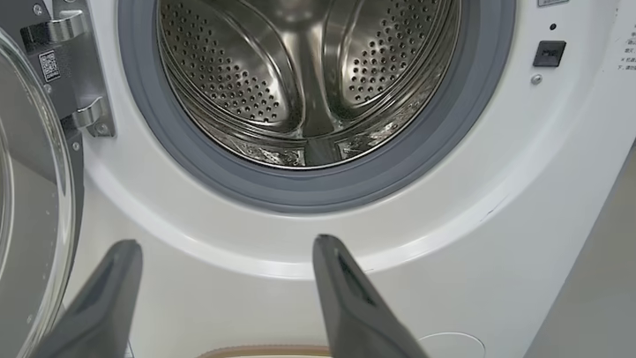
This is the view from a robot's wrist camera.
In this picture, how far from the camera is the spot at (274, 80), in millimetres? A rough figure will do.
648
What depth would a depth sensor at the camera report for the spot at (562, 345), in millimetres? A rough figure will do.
696
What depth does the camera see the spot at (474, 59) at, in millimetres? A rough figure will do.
379
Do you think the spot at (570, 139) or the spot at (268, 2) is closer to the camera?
spot at (570, 139)
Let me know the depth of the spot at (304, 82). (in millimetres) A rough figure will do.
667
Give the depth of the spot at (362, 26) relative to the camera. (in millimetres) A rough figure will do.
656
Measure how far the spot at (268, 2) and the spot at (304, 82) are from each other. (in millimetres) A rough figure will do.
128
